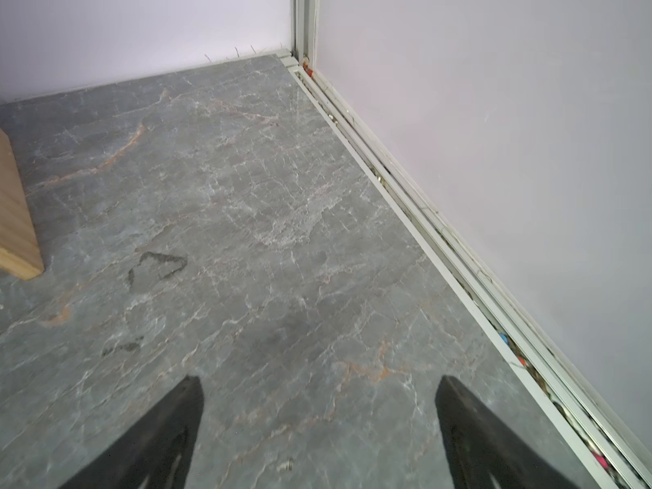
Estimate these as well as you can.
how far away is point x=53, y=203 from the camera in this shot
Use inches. 10.1 in.
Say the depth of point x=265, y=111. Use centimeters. 35.7 cm.
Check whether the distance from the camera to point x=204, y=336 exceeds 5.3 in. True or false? True.
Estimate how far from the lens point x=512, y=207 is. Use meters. 0.257 m.
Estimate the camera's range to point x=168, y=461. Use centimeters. 8.0 cm.
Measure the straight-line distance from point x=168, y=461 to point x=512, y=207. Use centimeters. 29.5 cm.
